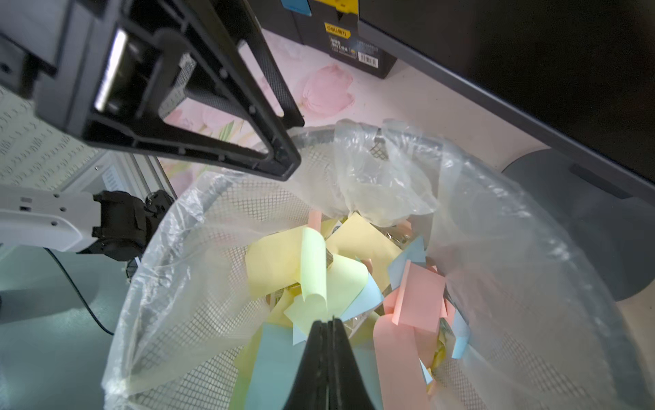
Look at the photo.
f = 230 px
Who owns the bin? I can't tell from the photo.
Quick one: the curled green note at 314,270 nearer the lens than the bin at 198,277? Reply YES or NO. NO.
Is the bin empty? No, it has paper notes in it.
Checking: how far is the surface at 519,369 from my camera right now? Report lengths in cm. 14
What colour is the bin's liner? The liner is a translucent white.
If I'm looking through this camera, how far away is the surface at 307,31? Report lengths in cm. 47
